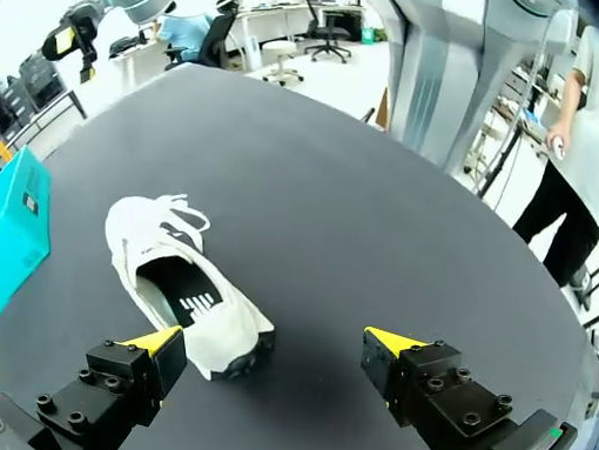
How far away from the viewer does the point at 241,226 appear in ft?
1.073

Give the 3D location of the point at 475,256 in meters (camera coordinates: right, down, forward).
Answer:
(0.264, 0.043, 0.301)

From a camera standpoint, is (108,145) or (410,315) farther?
(108,145)

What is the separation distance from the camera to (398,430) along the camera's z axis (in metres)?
0.180

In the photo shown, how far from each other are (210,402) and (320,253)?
0.216 meters

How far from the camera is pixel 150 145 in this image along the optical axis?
0.452m

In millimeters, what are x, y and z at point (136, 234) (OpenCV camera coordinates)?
(-151, 7, 196)

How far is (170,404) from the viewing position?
19.0 centimetres

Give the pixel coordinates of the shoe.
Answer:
(184, 290)

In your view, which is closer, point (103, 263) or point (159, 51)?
point (103, 263)

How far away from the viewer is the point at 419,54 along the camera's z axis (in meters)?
0.478

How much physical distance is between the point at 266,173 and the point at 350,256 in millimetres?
187

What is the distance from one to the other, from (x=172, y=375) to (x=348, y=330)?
208mm

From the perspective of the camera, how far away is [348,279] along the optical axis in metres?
0.285

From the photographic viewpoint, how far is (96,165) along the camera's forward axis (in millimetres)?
434

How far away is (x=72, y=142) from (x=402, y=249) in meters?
0.962

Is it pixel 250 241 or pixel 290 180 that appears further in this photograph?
pixel 290 180

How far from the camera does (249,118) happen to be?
486 mm
